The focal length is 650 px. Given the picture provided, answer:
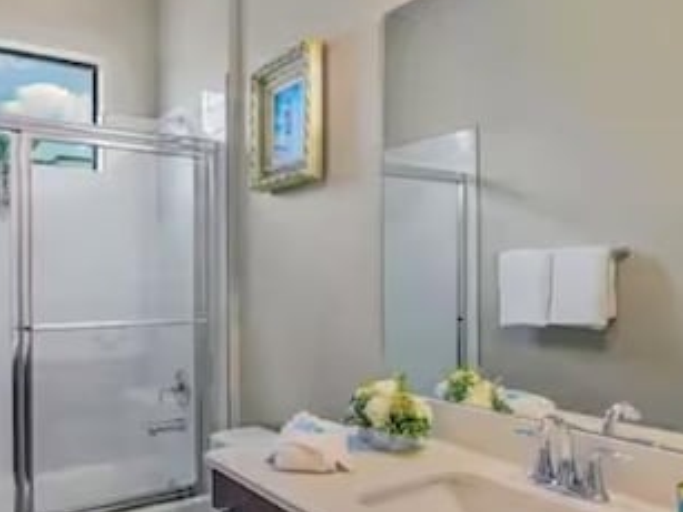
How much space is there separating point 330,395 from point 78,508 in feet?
3.85

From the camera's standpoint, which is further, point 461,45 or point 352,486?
point 461,45

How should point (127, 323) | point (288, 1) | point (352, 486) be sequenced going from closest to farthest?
point (352, 486), point (288, 1), point (127, 323)

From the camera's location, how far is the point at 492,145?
5.47 feet

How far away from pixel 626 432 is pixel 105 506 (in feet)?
6.52

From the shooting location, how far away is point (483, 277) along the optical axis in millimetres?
1676

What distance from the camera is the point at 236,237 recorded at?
2.74m

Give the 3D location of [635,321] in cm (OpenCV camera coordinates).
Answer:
(56, 13, 138)

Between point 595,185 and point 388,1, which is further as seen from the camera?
point 388,1

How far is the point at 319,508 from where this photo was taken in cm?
120

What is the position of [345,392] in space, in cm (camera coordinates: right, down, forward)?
(0, 44, 212)

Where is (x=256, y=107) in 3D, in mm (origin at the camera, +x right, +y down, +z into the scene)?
(-340, -569, 2526)

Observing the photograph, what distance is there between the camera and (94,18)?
3253 millimetres

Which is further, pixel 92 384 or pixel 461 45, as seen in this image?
pixel 92 384

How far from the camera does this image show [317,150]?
221cm

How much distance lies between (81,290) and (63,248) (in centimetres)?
22

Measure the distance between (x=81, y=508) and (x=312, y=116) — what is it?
5.78ft

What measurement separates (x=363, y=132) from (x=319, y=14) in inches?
19.5

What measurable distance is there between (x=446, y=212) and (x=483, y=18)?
0.48m

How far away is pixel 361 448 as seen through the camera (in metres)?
1.63

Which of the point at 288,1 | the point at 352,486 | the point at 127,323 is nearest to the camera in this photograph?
the point at 352,486

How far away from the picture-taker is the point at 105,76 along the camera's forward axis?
331 centimetres

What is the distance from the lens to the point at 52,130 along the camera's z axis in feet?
8.42
